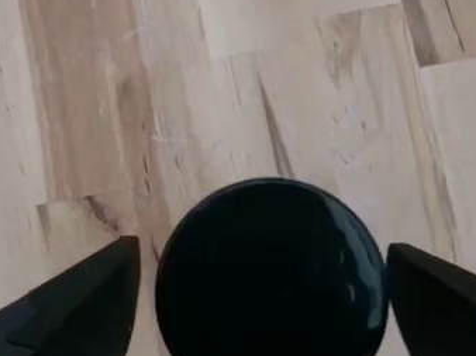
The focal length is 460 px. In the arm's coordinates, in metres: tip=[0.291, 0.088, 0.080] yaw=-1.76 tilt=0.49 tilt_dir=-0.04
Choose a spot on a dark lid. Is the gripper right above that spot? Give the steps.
Dark lid: at (271, 294)
Going straight down, the gripper lands at: (266, 259)
Error right in the picture ~ 0.000 m
Error up in the picture ~ -0.006 m
Picture right, in the arm's axes = (cos(yaw), sin(yaw)) = (cos(-1.76), sin(-1.76)) = (-0.188, -0.982)
Picture up, in the arm's axes = (-sin(yaw), cos(yaw)) = (0.982, -0.188)
Move = error right * picture right + error up * picture up = 0.000 * (-0.188, -0.982) + (-0.006) * (0.982, -0.188) = (-0.006, 0.001) m
Target = tip + move = (0.291, 0.088) + (-0.006, 0.001) = (0.285, 0.089) m
Distance to move = sqrt((-0.006)**2 + 0.001**2) = 0.006 m
Lined up (within 0.02 m)? 0.006 < 0.02, so yes
